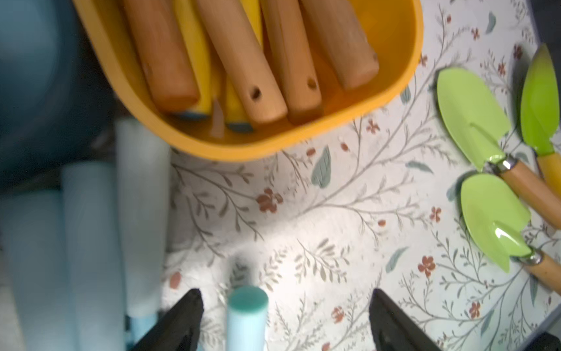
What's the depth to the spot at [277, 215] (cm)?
16.7
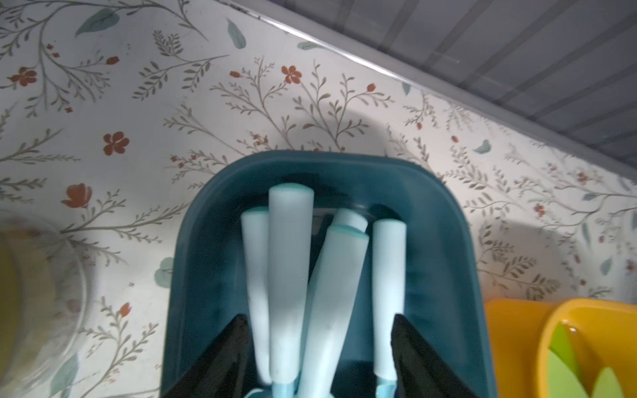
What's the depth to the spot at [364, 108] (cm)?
21.6
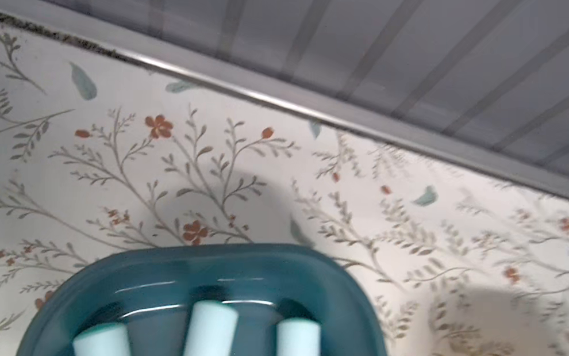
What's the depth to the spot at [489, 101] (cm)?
35.1
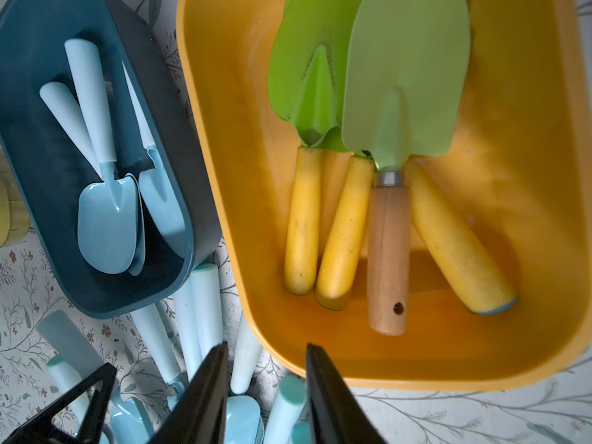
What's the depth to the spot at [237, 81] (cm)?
18.0
